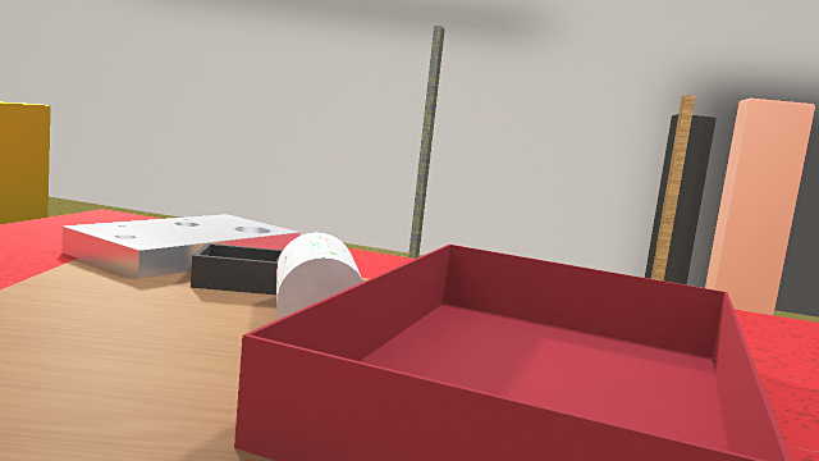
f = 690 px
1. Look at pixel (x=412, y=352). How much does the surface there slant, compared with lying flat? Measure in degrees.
Approximately 0°
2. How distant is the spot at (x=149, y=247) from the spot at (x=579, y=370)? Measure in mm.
Approximately 379 mm
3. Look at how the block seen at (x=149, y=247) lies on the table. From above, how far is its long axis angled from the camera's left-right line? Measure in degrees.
Approximately 56°
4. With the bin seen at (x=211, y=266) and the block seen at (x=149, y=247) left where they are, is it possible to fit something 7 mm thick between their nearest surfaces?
Yes
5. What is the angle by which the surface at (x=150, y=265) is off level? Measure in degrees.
Approximately 90°
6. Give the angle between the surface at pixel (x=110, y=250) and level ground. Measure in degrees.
Approximately 90°
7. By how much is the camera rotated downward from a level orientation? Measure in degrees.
Approximately 9°
